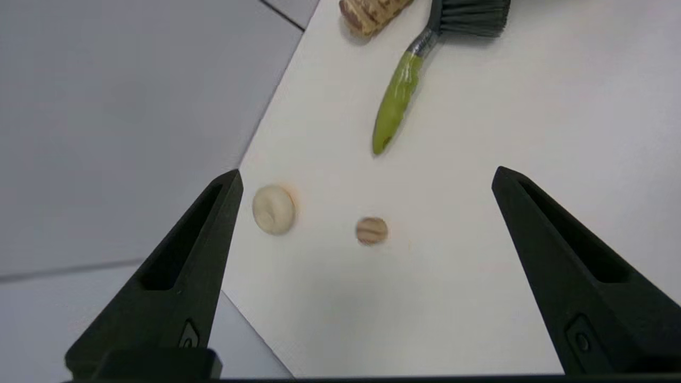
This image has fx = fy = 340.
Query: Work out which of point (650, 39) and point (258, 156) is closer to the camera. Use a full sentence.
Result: The nearer to the camera, of point (650, 39) and point (258, 156), is point (650, 39).
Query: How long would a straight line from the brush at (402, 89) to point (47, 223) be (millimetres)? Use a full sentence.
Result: Measured in 3D, the distance from the brush at (402, 89) to point (47, 223) is 435 millimeters.
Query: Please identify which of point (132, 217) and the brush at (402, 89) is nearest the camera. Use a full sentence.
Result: In this photo, of point (132, 217) and the brush at (402, 89), the one closer to the camera is the brush at (402, 89).
